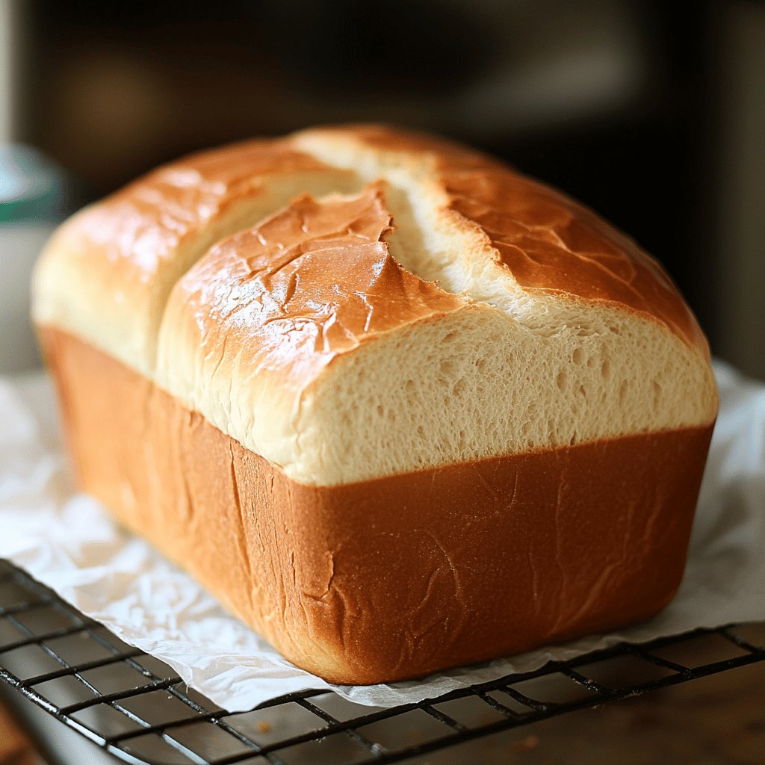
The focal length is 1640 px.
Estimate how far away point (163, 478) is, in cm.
54.8
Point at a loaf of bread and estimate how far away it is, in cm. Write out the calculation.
Position in the image: (382, 396)
Edges: (37, 277), (694, 506)
Size in pixels = √((694 - 37)² + (506 - 277)²) = 696 px
Real size ≈ 20.5 cm
Distance = focal length × real size / size in pixels = 1640 × 20.5 / 696 = 48.3 cm
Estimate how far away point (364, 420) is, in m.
0.45
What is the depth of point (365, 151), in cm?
57.3
